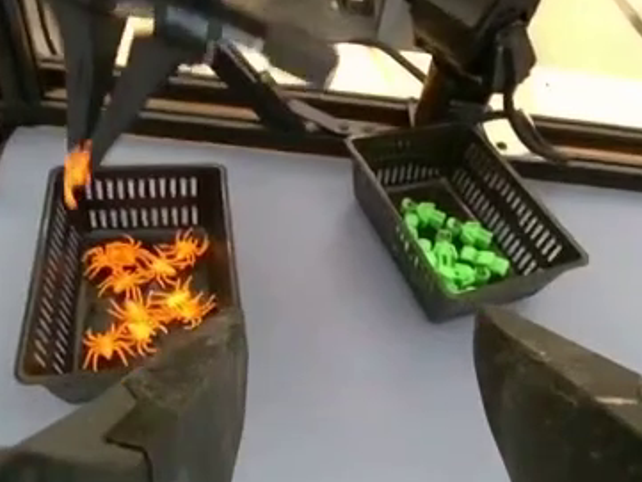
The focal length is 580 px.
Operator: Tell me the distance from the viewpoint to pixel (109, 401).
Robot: I'd say 6.9 centimeters.
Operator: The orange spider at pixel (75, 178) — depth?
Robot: It's 27.2 centimeters away.
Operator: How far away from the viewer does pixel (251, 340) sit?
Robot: Roughly 36.5 centimeters from the viewpoint.
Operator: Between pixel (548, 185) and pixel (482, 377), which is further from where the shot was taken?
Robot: It would be pixel (548, 185).
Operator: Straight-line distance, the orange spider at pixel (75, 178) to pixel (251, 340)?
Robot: Straight line: 15.0 centimeters.
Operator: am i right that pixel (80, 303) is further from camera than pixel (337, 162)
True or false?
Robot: false
